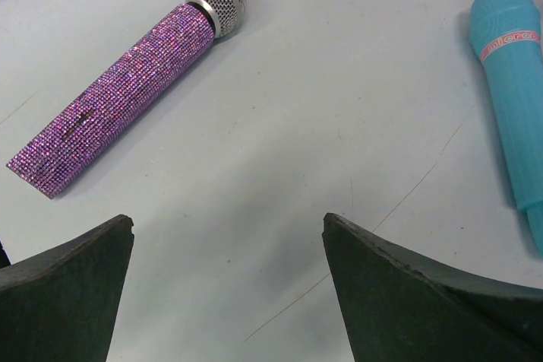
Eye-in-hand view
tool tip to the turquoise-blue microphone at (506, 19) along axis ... 18.7 centimeters.
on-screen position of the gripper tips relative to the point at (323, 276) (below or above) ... Above.
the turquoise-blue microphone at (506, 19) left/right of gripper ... Right.
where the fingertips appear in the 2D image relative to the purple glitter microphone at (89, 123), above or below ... Below.
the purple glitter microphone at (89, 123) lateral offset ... Left: 9.4 centimeters.
